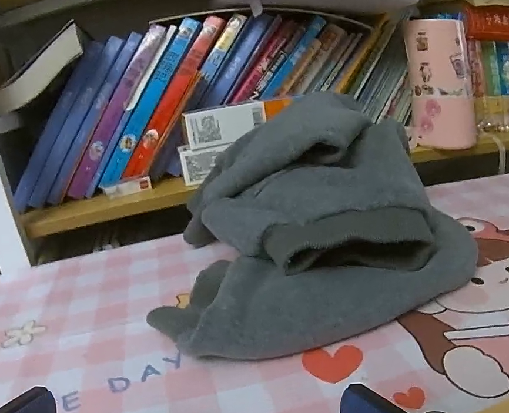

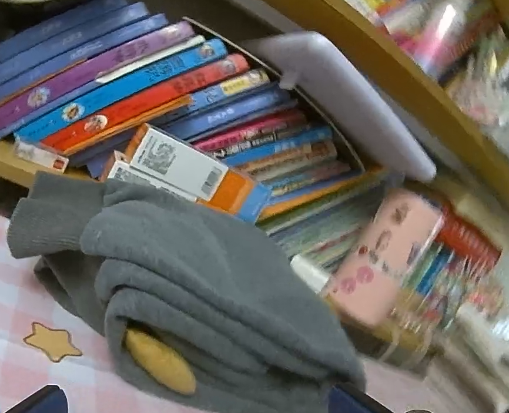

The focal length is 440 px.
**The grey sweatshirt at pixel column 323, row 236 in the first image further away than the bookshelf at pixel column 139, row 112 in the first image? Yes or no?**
No

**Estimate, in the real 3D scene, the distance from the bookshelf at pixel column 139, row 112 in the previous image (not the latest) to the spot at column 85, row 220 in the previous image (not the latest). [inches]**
5.8 inches

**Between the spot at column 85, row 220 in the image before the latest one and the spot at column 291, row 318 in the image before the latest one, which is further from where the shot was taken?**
The spot at column 85, row 220 in the image before the latest one

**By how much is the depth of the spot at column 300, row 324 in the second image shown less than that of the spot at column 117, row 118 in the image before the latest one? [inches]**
9.0 inches

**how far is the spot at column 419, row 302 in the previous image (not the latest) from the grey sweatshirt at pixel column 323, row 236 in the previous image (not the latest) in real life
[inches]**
3.0 inches

